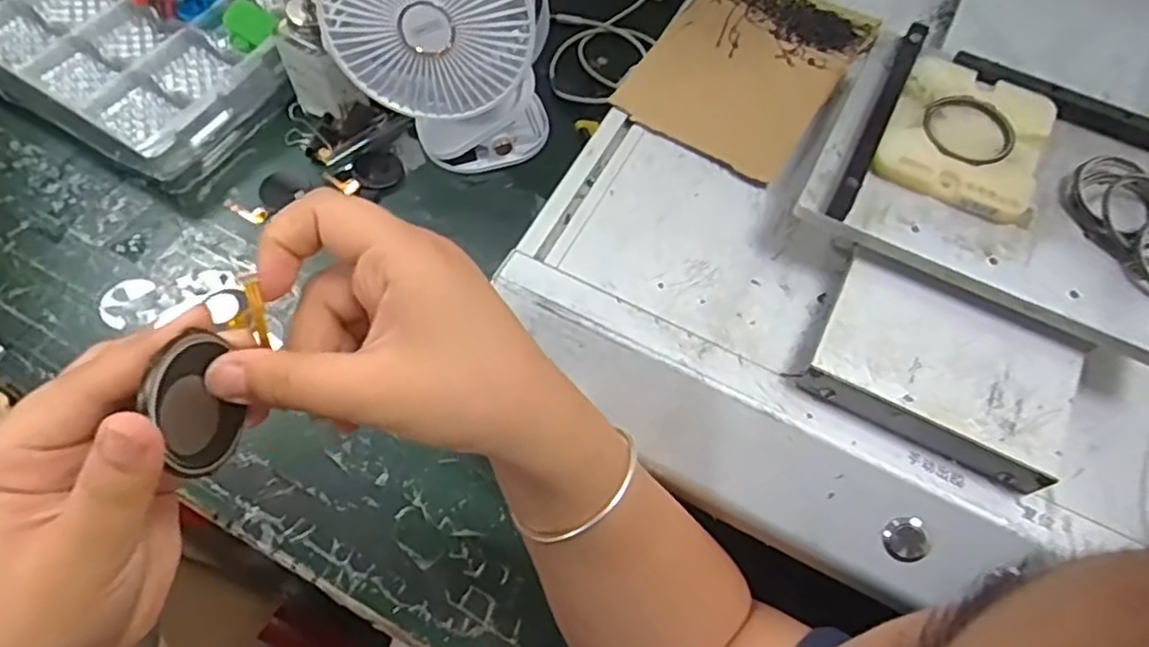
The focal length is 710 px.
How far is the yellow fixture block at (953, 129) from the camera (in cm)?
36.6
